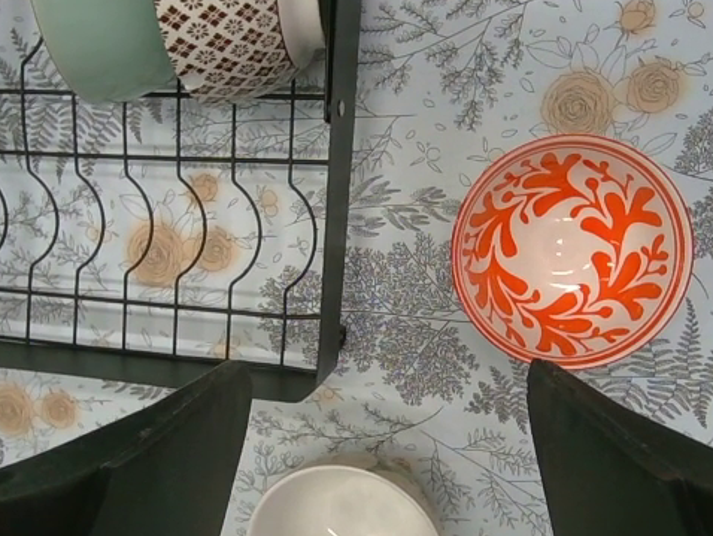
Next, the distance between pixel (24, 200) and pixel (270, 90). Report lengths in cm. The vector from pixel (24, 200) to pixel (270, 90) has a length of 21.9 cm.
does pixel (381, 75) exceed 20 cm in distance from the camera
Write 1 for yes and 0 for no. 1
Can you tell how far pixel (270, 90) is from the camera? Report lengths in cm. Relative to the camera, pixel (270, 90) sits at a depth of 30.6 cm.
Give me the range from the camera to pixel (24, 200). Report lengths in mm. The z-distance from the camera to pixel (24, 200) is 416 mm.
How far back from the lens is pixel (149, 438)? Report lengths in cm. Looking through the camera, pixel (149, 438) is about 9.4 cm away.
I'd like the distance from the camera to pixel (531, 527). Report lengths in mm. The distance from the camera to pixel (531, 527) is 357 mm.
